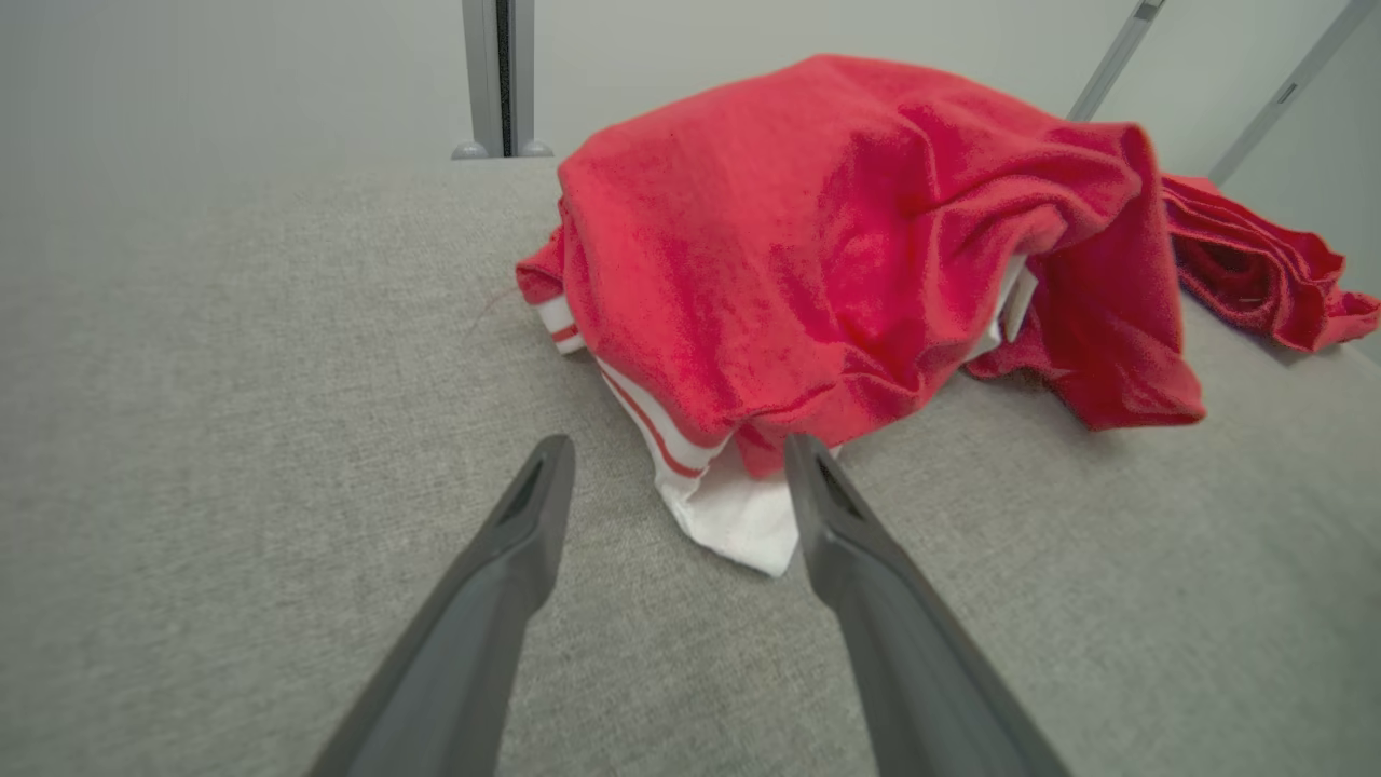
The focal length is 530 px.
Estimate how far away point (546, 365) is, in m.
0.173
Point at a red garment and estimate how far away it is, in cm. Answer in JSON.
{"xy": [803, 212], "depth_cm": 12.2}
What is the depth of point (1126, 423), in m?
0.186
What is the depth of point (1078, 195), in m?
0.137
